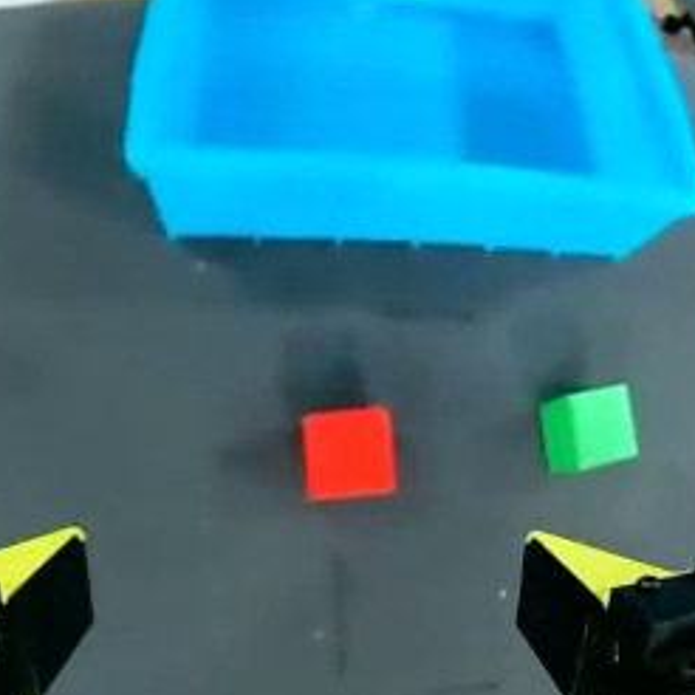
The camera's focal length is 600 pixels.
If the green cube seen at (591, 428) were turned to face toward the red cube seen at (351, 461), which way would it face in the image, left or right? left
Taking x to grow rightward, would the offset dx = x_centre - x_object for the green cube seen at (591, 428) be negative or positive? negative
